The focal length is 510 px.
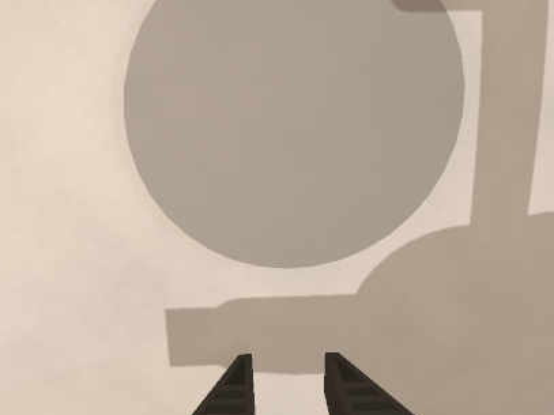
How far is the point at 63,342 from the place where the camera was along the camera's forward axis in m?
0.17

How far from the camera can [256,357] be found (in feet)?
0.58

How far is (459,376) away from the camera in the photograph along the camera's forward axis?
187 mm

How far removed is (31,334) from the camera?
166 millimetres

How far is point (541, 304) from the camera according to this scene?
0.18 m

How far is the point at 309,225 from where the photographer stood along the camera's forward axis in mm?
159

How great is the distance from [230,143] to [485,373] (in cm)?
12.3

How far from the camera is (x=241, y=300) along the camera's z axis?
16.9 centimetres

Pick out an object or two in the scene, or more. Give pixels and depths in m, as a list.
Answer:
- coaster (294, 95): 0.146 m

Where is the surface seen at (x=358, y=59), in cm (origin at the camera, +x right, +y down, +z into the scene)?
(2.2, -4.1, 14.4)

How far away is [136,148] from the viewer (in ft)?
0.48

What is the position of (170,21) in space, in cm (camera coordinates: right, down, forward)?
(-2.9, -5.0, 13.6)
